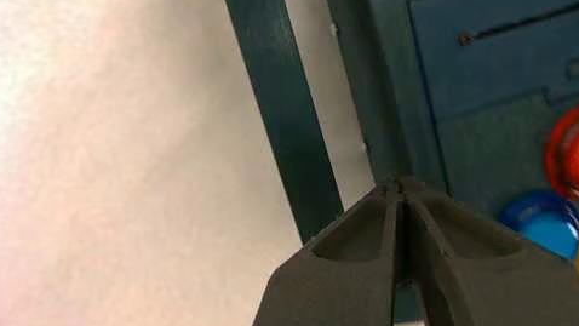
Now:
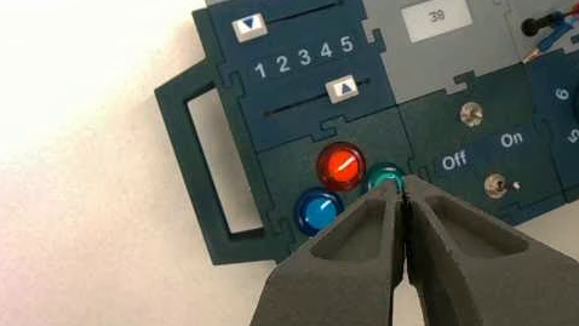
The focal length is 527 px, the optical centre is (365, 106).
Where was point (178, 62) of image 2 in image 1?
[42, 196]
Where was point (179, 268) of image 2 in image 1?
out of view
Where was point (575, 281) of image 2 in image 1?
on the gripper
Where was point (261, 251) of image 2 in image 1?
out of view
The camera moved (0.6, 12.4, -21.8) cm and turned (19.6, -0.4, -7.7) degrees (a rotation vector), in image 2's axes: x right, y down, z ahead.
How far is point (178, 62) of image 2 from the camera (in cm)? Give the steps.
Same point in image 1: (42, 196)
Lens distortion: small
Corrected for the turn = (42, 196) rotated by (-19.6, 0.4, 7.7) degrees = (-12, 348)
Parallax in y = 348 - 62 = 286 px
Pixels from centre = 348 - 106 = 242 px
Depth = (focal length * move down - pixels from centre * move ahead) / parallax = (527 * 12.4 - 242 * (-21.8)) / 286 = (6534.8 - (-5275.6)) / 286 = 11810.4 / 286 = 41.3 cm
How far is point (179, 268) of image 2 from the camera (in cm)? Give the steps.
Same point in image 1: out of view, so can't triangulate
Depth: about 40.2 cm
